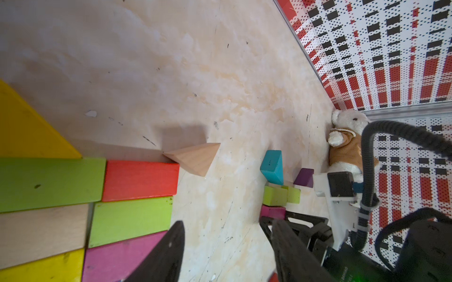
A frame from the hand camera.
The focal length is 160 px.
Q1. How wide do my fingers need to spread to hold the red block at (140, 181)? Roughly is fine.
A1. About 0.03 metres.

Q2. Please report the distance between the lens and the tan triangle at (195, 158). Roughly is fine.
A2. About 0.16 metres.

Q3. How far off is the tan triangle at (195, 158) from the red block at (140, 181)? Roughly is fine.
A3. About 0.05 metres.

